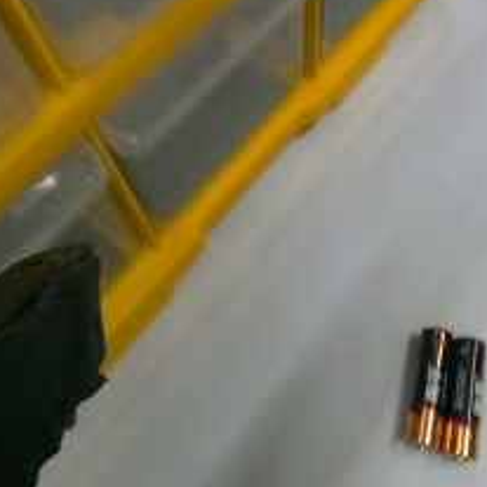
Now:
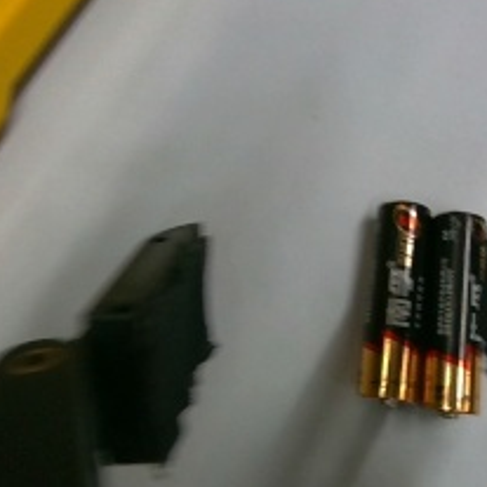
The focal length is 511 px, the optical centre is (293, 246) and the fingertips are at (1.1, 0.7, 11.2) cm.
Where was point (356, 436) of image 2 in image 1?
[401, 467]
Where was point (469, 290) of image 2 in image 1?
[474, 384]
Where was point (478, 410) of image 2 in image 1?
[477, 457]
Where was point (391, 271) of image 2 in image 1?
[428, 368]
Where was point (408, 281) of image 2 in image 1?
[438, 375]
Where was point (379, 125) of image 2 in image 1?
[424, 282]
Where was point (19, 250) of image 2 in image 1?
[198, 334]
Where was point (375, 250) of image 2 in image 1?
[418, 355]
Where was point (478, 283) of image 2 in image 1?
[479, 381]
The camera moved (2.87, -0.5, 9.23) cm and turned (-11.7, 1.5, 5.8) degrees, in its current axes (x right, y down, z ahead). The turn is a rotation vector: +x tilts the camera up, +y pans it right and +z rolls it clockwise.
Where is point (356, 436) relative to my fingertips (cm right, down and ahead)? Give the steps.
In image 1: (401, 467)
Lens distortion: small
Corrected for the turn = (401, 467) rotated by (11.7, -1.5, -5.8) degrees = (396, 341)
Parallax in y = 341 - 436 = -95 px
Pixels from centre = 341 - 246 = 95 px
Depth = (focal length * move down - pixels from centre * move ahead) / parallax = (511 * (-0.5) - 95 * 9.23) / (-95) = (-255.5 - 876.85) / (-95) = -1132.35 / (-95) = 11.9 cm
Right of the camera = (x - centre x) * depth / focal length = (356 - 293) * 11.9 / 511 = 1.5 cm
Down from the camera = (y - centre y) * depth / focal length = (436 - 246) * 11.9 / 511 = 4.4 cm
Offset = (right, down, depth) - fingertips = (1.5, 4.4, 11.9) - (1.1, 0.7, 11.2) = (0.4, 3.7, 0.7) cm
Between the fingers? no
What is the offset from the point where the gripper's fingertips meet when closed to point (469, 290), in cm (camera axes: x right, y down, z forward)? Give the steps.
In image 1: (474, 384)
Lens distortion: small
Corrected for the turn = (474, 384) rotated by (11.7, -1.5, -5.8) degrees = (461, 259)
Parallax in y = 259 - 290 = -31 px
Pixels from centre = 259 - 246 = 13 px
Depth = (focal length * move down - pixels from centre * move ahead) / parallax = (511 * (-0.5) - 13 * 9.23) / (-31) = (-255.5 - 119.99) / (-31) = -375.49 / (-31) = 12.1 cm
Right of the camera = (x - centre x) * depth / focal length = (469 - 293) * 12.1 / 511 = 4.2 cm
Down from the camera = (y - centre y) * depth / focal length = (290 - 246) * 12.1 / 511 = 1.0 cm
Offset = (right, down, depth) - fingertips = (4.2, 1.0, 12.1) - (1.1, 0.7, 11.2) = (3.1, 0.3, 0.9) cm
Between the fingers? maybe
